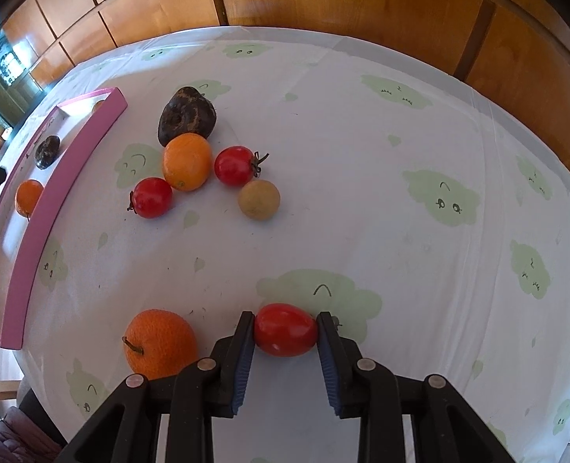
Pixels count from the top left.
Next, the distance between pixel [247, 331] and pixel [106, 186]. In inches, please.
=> Roughly 6.8 inches.
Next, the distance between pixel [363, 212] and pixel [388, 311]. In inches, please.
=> Roughly 2.4 inches.
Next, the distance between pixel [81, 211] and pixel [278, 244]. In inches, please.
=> Roughly 7.0 inches.
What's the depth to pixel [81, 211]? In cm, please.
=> 15.6 centimeters.
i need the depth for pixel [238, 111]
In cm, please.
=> It's about 18.1 centimeters away.
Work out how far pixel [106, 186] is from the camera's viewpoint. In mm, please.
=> Somewhere near 163 millimeters.
